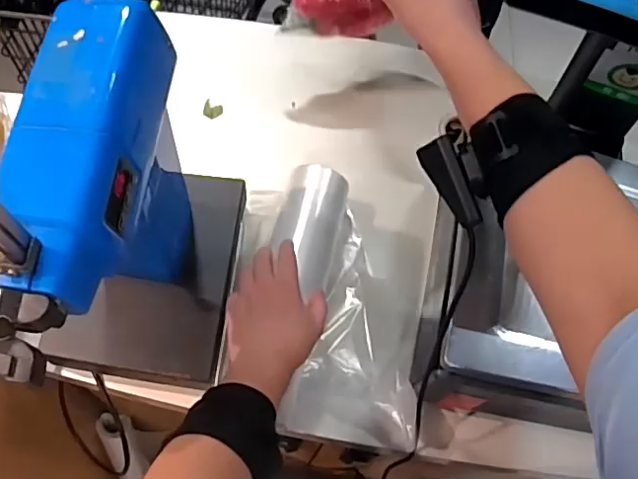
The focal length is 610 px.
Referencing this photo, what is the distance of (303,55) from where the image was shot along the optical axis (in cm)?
85.4

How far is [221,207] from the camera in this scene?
70.8 cm

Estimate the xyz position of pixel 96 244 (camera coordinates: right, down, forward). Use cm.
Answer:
(-14.7, 0.3, 38.5)

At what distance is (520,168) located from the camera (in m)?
0.399

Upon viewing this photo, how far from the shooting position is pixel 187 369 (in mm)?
619

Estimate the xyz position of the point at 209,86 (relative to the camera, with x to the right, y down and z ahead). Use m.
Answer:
(-0.154, -0.221, 0.848)

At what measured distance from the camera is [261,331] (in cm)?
58.1

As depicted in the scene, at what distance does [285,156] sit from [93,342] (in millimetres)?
362

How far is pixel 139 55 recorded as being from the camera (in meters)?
0.438

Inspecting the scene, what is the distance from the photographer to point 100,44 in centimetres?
41.0

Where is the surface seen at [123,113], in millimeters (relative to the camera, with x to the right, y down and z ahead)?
(-138, -92, 414)

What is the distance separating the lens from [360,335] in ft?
2.267

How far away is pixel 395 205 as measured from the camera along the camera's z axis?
31.16 inches
